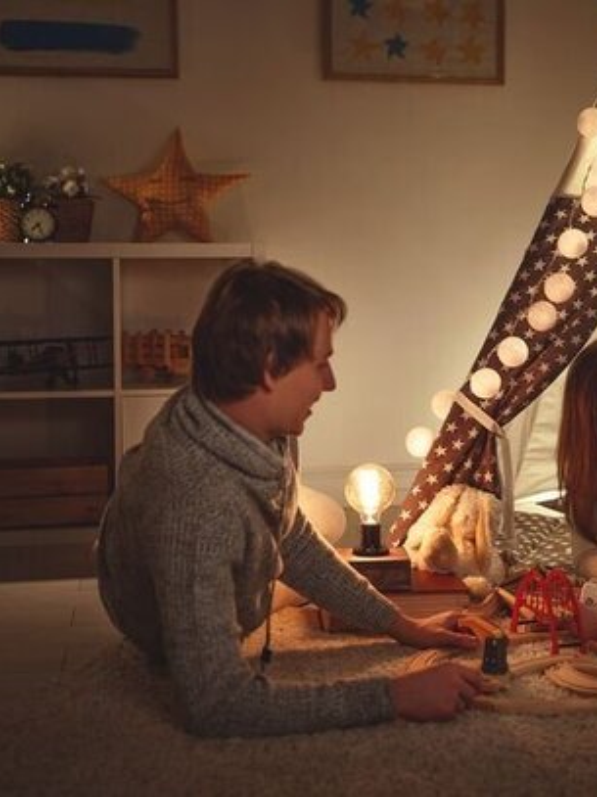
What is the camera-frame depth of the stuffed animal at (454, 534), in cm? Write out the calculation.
Edge pixels: (403, 542), (499, 541)
Actual span across the view ≈ 21.6 cm
Apparent span = sqrt((499 - 403)^2 + (542 - 541)^2) = 96 px
Focal length ≈ 1520 px
Depth = focal length * actual span / apparent span = 1520 * 21.6 / 96 = 342.0 cm
